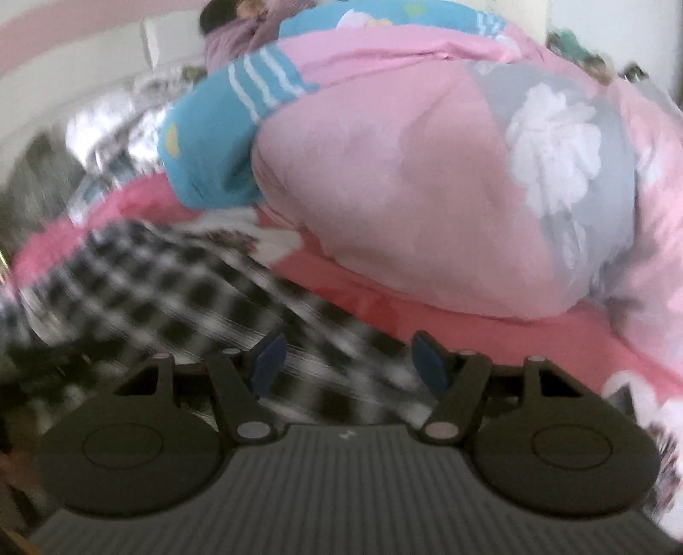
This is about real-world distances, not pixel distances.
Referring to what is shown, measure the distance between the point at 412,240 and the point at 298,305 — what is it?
0.137 meters

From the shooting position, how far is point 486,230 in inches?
10.36

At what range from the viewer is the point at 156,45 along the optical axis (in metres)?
0.668

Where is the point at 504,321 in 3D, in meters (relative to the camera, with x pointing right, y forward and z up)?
(0.171, 0.317, -0.063)

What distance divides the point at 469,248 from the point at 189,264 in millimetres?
331

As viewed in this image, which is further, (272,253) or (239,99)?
(272,253)

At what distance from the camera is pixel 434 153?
26.4 centimetres

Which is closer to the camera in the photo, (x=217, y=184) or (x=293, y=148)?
(x=293, y=148)

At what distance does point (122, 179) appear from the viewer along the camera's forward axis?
1.874 ft

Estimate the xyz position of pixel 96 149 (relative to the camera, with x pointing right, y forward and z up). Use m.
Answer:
(-0.562, 0.511, 0.253)

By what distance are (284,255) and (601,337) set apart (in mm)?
412

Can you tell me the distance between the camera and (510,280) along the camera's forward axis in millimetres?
278

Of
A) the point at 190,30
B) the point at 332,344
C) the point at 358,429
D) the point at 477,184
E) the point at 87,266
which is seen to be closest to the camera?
the point at 358,429

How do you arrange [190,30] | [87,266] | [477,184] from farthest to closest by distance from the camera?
[190,30] > [87,266] > [477,184]

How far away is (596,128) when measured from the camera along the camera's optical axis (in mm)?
197

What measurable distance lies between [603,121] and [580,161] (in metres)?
0.049

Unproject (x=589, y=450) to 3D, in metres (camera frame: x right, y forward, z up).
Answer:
(0.047, 0.041, -0.037)

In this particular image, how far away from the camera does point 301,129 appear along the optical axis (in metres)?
0.298

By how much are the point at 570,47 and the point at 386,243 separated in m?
2.013

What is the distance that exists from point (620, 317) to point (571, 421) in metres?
0.352

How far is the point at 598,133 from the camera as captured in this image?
197 millimetres

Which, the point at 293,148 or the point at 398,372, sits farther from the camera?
the point at 293,148

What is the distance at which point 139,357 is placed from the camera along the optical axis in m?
0.261
